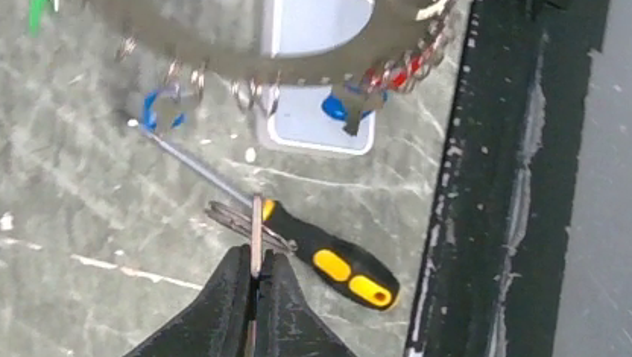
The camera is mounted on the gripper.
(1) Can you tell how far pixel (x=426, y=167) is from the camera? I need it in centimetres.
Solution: I'd say 45.4 centimetres.
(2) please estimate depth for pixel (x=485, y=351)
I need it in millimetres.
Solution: Estimated at 454 millimetres.
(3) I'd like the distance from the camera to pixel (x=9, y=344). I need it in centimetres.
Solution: Pixel (x=9, y=344) sits about 33.1 centimetres away.
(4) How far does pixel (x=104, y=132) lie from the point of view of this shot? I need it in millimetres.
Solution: It's roughly 363 millimetres from the lens.
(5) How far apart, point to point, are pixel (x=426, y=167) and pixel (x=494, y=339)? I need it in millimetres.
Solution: Roughly 128 millimetres in a straight line.
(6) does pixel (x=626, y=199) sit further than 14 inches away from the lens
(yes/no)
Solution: yes
